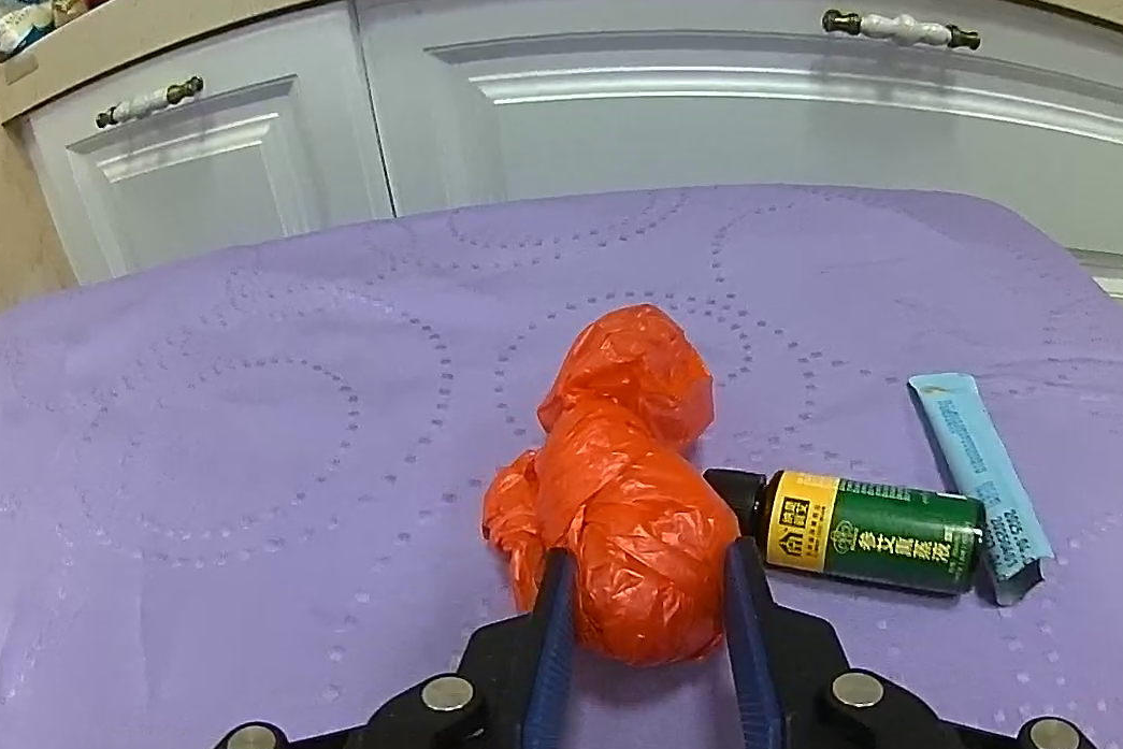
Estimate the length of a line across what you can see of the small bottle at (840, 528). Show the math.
Actual size ≈ 2.3 cm
Endpoints: (833, 576), (848, 479)
Apparent size = √((848 - 833)² + (576 - 479)²) = 98 px
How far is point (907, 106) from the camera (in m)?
0.43
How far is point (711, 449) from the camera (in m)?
0.19
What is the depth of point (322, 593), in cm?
15.2
